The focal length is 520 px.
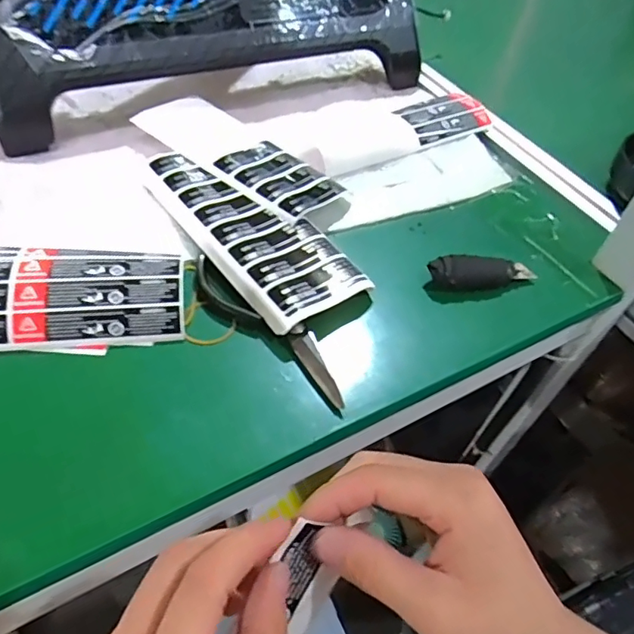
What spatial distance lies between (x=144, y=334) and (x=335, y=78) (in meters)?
0.45

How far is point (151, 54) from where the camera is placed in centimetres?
52.1

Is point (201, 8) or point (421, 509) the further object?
point (201, 8)

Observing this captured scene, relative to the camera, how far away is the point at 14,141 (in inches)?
19.73

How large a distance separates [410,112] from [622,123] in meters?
0.90

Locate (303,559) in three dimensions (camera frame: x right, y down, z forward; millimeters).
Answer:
(-6, 107, 229)

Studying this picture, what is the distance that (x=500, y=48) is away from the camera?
4.536 feet

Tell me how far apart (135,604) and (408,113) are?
0.54 m

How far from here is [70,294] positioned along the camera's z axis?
1.270ft

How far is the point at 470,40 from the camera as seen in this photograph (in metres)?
1.44

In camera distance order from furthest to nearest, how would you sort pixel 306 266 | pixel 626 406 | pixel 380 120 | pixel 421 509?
1. pixel 626 406
2. pixel 380 120
3. pixel 306 266
4. pixel 421 509

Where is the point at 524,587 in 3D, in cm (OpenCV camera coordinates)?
(8.3, 10.8, 20.8)

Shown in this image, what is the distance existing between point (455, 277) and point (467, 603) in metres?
0.28

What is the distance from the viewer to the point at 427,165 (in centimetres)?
55.7

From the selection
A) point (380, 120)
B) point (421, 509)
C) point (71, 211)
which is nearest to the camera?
point (421, 509)

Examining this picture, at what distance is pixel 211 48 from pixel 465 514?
1.710ft

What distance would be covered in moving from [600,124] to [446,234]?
102.6 cm

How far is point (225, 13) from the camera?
0.54 m

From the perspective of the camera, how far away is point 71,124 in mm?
545

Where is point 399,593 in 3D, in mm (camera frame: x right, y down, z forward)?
(33, 111, 209)

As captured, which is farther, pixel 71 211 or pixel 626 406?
pixel 626 406

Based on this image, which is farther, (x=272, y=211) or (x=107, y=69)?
(x=107, y=69)

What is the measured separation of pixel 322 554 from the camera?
0.22m
